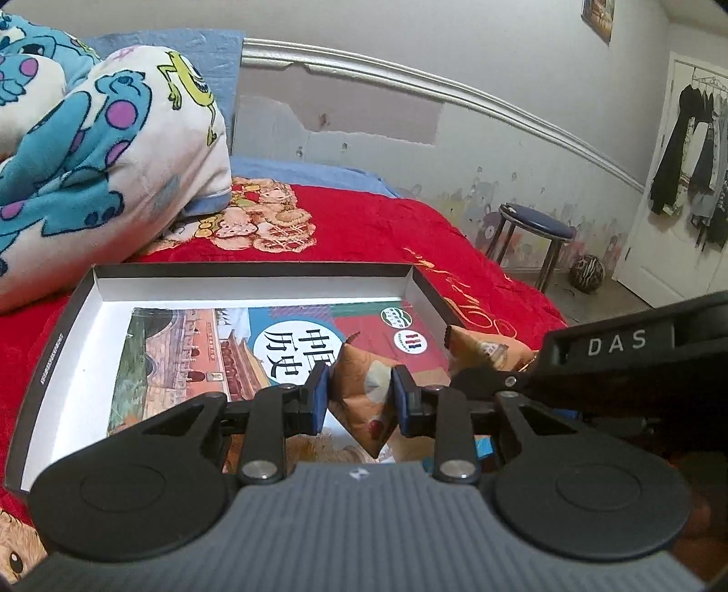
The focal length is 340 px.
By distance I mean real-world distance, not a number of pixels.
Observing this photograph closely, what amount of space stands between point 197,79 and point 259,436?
479mm

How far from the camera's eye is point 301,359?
253 mm

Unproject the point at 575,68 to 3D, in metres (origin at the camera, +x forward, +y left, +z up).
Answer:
(1.164, -1.076, 1.104)

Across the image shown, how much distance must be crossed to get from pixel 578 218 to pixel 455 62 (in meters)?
1.246

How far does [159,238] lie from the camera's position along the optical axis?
37.5 cm

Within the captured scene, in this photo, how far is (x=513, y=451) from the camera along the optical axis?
0.067 m

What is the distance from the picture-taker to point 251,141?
0.955 metres

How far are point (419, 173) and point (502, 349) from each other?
1164mm

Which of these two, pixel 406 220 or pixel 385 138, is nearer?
pixel 406 220

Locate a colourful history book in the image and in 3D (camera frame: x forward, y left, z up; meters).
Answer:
[191,355], at (0.230, 0.127, -0.050)

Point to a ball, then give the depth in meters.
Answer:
[588, 272], 1.762 meters

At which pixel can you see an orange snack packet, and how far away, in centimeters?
(364, 401), 12.7 centimeters

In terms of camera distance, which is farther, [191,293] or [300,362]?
[191,293]

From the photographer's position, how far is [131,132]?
9.66 inches

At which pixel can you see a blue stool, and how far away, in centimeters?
[537, 227], 101.6 centimeters

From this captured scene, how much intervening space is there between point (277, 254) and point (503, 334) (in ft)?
0.864

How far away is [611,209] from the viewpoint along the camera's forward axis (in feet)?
5.923

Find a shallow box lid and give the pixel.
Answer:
(68, 332)

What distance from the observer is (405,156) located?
3.805 ft

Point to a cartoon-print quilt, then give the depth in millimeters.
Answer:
(91, 150), 218 millimeters

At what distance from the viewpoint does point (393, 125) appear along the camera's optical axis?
108.3 cm

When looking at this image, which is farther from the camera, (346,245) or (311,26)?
(311,26)

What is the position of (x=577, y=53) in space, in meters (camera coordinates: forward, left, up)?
(1.118, -1.085, 1.178)
